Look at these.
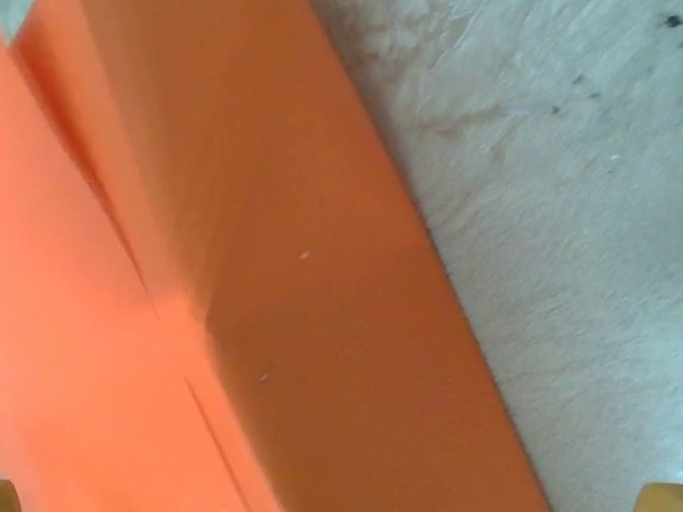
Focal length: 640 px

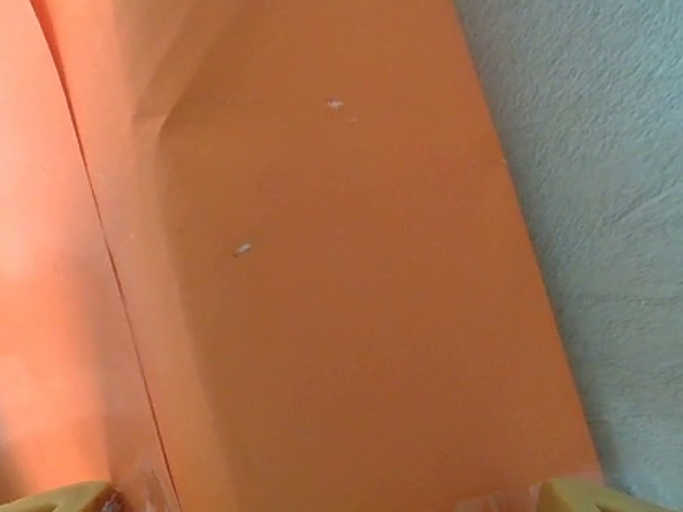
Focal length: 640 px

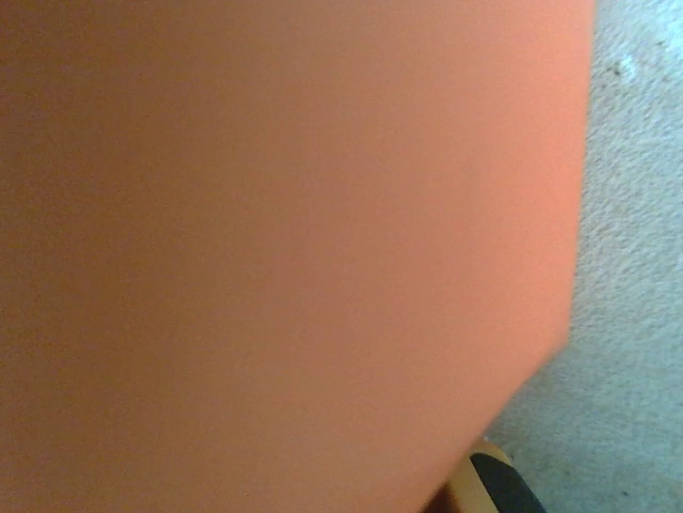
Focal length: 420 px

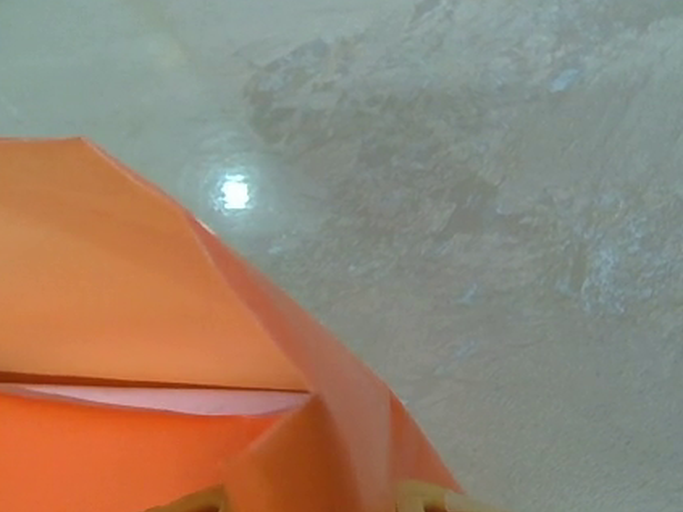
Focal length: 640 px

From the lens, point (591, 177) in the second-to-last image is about 6 cm away.
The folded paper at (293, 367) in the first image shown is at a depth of 12 cm.
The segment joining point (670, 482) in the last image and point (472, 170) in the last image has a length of 15 cm.
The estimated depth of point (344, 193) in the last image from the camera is 31 cm.
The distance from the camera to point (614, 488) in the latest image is 21 cm.
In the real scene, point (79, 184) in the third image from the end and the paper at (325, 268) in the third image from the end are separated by 4 cm, point to point.
